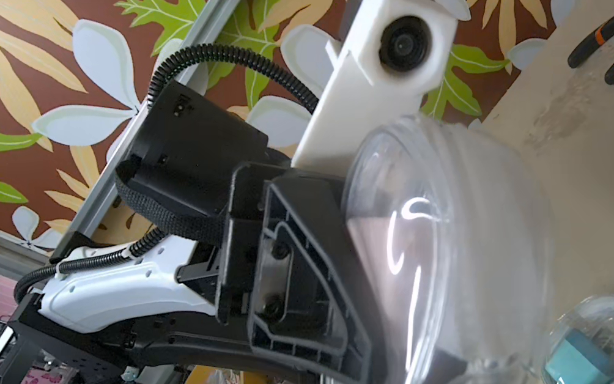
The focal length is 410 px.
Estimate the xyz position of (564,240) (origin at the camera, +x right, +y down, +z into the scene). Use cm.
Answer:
(28.9, 5.0, 41.4)

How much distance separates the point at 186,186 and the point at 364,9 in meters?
0.132

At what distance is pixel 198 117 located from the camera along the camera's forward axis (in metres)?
0.239

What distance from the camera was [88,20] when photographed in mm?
595

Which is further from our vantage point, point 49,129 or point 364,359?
point 49,129

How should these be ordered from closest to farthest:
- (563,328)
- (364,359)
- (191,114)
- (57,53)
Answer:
(364,359) < (191,114) < (563,328) < (57,53)

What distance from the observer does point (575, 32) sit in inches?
21.92

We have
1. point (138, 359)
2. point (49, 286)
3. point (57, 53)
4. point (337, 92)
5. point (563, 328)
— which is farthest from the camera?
point (57, 53)

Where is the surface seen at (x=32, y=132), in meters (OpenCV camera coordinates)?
(-0.353, -0.071, 0.639)

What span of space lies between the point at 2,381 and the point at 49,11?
0.600 m

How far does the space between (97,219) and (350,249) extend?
2.038 ft

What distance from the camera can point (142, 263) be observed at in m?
0.342

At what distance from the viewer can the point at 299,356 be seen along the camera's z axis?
0.462 ft

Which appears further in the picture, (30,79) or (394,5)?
(30,79)

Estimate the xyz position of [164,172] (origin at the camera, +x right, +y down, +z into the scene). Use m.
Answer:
(-0.070, -0.009, 0.232)

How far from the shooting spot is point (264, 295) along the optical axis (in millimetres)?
164

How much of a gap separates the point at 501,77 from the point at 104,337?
0.665 m

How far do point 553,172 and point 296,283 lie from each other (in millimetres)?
446

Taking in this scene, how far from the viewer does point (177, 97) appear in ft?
0.777

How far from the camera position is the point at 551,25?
0.655m

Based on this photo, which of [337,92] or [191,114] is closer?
[337,92]

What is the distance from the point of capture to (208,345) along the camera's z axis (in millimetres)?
423

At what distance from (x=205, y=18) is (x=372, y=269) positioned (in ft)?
1.744
